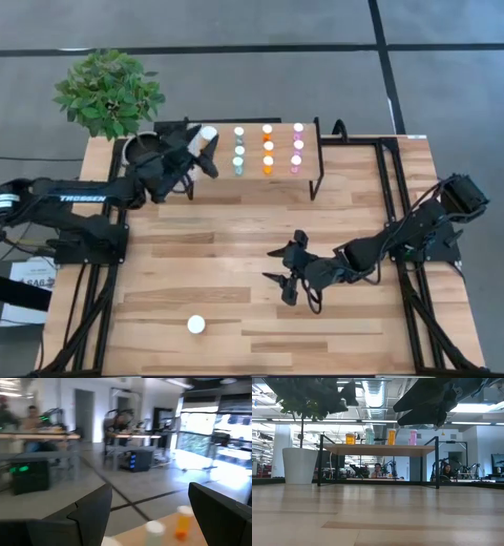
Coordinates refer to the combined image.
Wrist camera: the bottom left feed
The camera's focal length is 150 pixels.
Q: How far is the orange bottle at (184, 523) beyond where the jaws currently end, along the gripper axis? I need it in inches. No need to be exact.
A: ~5 in
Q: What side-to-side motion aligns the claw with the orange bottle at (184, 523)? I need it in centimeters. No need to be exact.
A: Right by 8 cm
